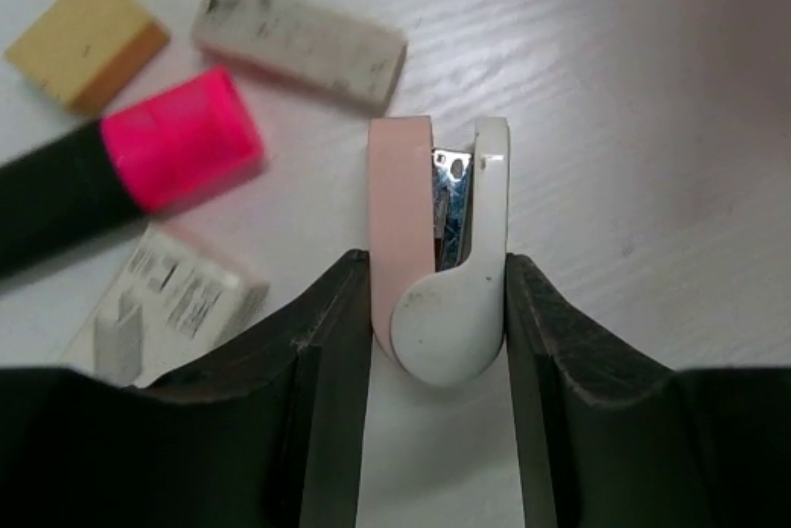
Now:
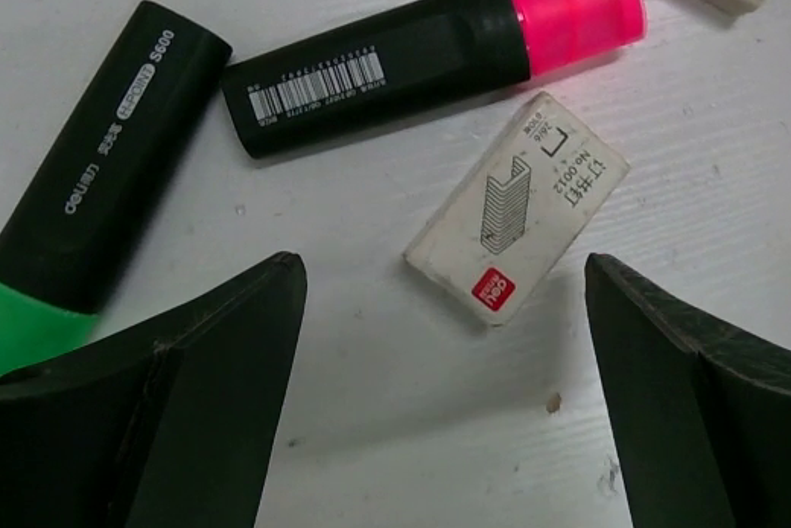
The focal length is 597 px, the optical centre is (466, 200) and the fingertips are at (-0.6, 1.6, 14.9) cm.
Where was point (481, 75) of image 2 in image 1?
[93, 217]
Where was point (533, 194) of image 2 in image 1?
[146, 331]
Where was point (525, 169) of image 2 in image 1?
[134, 306]
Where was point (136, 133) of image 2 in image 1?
out of view
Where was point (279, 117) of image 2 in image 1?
out of view
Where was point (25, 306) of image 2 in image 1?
out of view
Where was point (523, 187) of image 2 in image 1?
[134, 325]
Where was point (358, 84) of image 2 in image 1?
out of view
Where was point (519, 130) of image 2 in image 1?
[125, 267]
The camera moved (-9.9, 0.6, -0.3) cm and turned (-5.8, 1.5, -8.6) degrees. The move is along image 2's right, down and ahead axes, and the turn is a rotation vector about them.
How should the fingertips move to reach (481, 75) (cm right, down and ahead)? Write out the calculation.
In image 1: (93, 217)
Lens distortion: small
With the camera's turn undone = (93, 217) rotated by (5.8, -1.5, 8.6) degrees = (74, 98)
Parallax in x = 74 - 481 = -407 px
Pixels from centre = 74 - 466 = -392 px
Depth = (focal length · move right - pixels from centre · move ahead) / parallax = (597 · (-9.9) - (-392) · (-0.3)) / (-407) = (-5910.3 - 117.6) / (-407) = -6027.9 / (-407) = 14.8 cm
Right of the camera = (x - centre x) · depth / focal length = (481 - 466) · 14.8 / 597 = 0.4 cm
Down from the camera = (y - centre y) · depth / focal length = (75 - 200) · 14.8 / 597 = -3.1 cm
From the fingertips = (right, down, depth) - fingertips = (0.4, -3.1, 14.8) - (-0.6, 1.6, 14.9) = (1.0, -4.7, -0.1) cm
Would the fingertips close on that exact spot? no
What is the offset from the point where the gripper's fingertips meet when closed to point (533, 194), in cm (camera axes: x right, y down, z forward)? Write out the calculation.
In image 1: (146, 331)
Lens distortion: small
With the camera's turn undone = (146, 331) rotated by (5.8, -1.5, 8.6) degrees = (118, 220)
Parallax in x = 118 - 533 = -415 px
Pixels from centre = 118 - 466 = -348 px
Depth = (focal length · move right - pixels from centre · move ahead) / parallax = (597 · (-9.9) - (-348) · (-0.3)) / (-415) = (-5910.3 - 104.4) / (-415) = -6014.7 / (-415) = 14.5 cm
Right of the camera = (x - centre x) · depth / focal length = (533 - 466) · 14.5 / 597 = 1.6 cm
Down from the camera = (y - centre y) · depth / focal length = (194 - 200) · 14.5 / 597 = -0.1 cm
From the fingertips = (right, down, depth) - fingertips = (1.6, -0.1, 14.5) - (-0.6, 1.6, 14.9) = (2.2, -1.7, -0.4) cm
Would the fingertips close on that exact spot? maybe
